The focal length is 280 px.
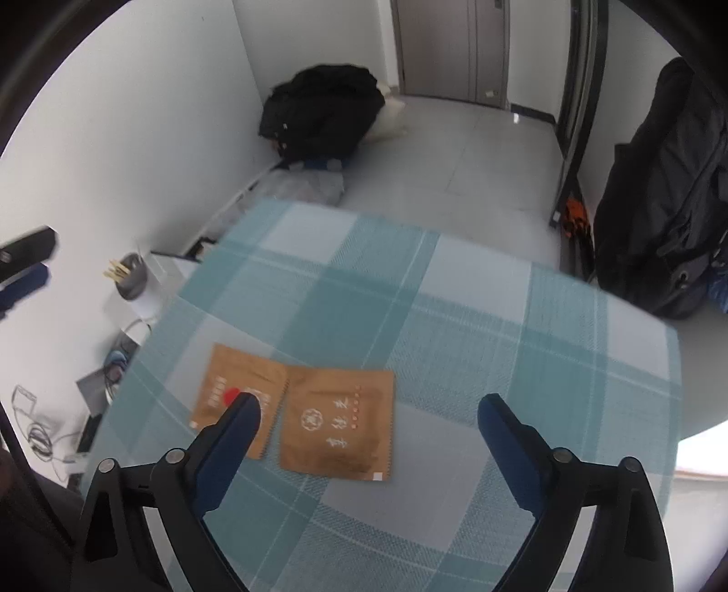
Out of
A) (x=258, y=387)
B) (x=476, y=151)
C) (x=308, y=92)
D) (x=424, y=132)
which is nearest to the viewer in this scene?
(x=258, y=387)

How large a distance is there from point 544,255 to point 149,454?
0.965 meters

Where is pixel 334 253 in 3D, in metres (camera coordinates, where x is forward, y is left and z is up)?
(0.215, 0.029, 0.049)

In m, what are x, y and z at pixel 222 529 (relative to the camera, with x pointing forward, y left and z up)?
(0.117, 0.092, -0.131)

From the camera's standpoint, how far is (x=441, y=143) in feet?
3.841

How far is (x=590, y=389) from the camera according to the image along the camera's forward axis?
0.442 ft

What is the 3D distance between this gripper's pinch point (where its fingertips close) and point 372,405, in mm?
25

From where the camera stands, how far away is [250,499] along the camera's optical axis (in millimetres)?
128

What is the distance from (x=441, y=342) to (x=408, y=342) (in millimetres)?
20

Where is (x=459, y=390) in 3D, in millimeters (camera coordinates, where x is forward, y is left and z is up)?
(151, -50, -42)

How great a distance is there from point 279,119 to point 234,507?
3.265ft

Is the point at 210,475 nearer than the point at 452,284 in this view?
Yes

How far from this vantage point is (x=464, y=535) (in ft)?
0.354

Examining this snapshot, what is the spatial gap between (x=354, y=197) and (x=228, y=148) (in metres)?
0.526

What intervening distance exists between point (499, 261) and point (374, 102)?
101.8cm

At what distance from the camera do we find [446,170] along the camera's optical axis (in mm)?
1016

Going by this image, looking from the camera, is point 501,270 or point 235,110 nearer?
point 501,270

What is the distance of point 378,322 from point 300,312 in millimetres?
55

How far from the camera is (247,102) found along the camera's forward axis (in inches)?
29.98

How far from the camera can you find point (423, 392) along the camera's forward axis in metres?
0.153

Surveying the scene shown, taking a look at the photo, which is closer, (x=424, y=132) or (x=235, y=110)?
(x=235, y=110)

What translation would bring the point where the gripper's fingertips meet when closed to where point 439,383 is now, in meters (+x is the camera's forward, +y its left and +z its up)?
(0.025, -0.038, -0.002)

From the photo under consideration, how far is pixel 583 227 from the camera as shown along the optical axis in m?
0.687

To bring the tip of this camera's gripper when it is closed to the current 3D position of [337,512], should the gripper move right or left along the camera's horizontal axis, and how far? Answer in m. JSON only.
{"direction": "left", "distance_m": 0.019}

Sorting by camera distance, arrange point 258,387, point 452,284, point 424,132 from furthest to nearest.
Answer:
point 424,132, point 452,284, point 258,387

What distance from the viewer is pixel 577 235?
2.318 ft

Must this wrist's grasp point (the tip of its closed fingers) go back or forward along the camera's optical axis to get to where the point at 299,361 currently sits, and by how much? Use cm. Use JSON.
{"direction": "forward", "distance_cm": 4.1}
